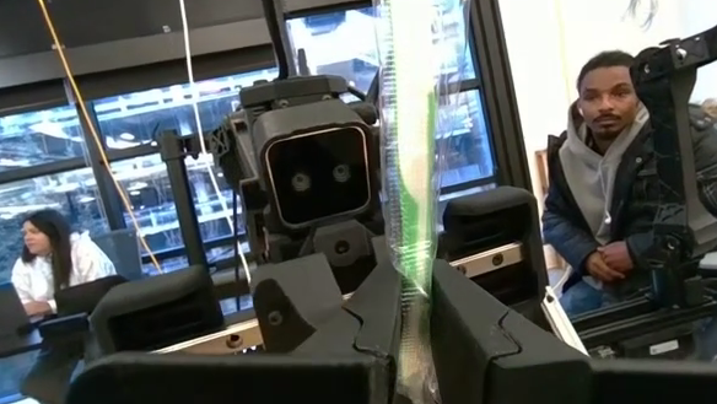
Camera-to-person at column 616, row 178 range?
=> approx. 121 cm
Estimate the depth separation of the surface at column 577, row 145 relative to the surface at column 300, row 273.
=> approx. 121 cm
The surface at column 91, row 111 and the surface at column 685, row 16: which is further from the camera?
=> the surface at column 91, row 111
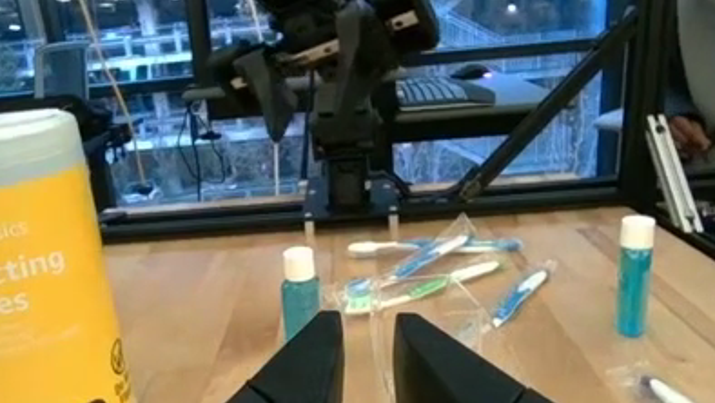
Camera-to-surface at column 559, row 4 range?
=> approx. 351 cm
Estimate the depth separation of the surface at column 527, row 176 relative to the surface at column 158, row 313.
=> approx. 35 cm
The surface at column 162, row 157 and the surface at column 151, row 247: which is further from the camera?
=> the surface at column 162, row 157
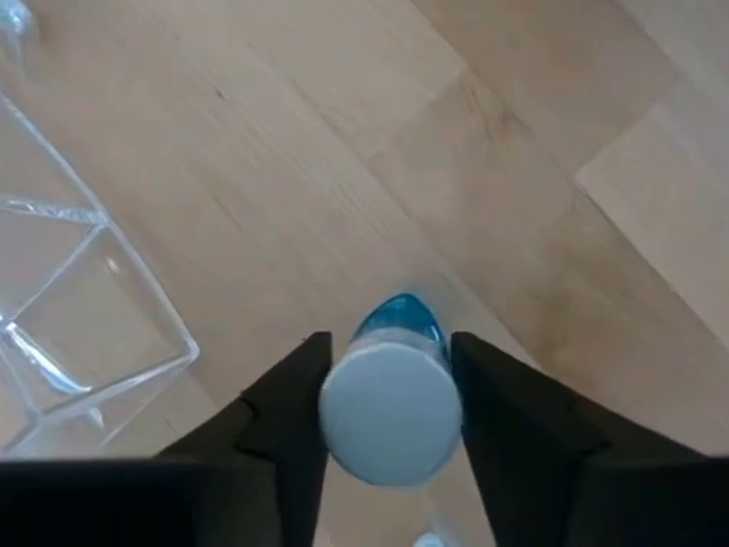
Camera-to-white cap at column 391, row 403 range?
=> approx. 8 cm
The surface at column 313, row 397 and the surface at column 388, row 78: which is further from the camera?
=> the surface at column 388, row 78
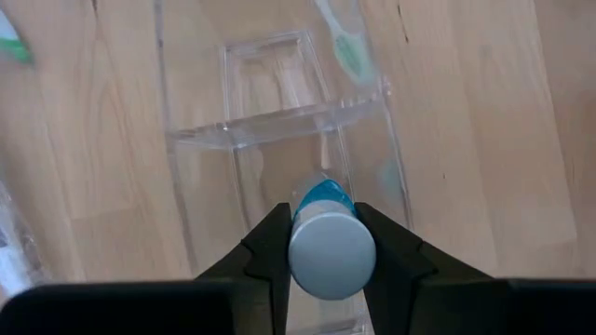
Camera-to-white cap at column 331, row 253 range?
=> approx. 8 cm
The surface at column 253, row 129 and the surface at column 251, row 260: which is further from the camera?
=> the surface at column 253, row 129
